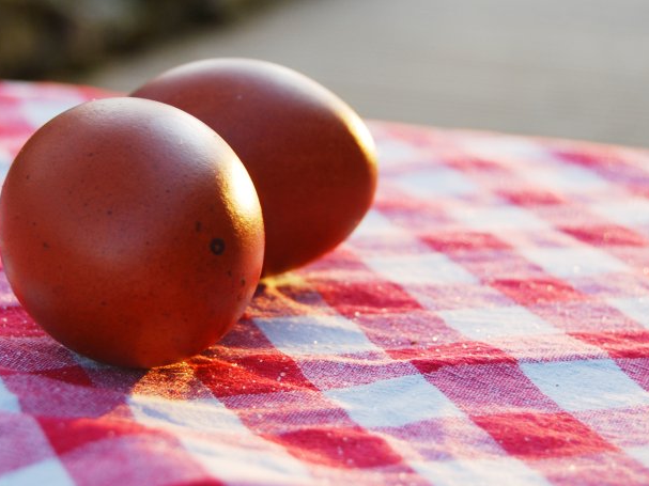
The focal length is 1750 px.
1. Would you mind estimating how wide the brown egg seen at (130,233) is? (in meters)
approximately 0.045m
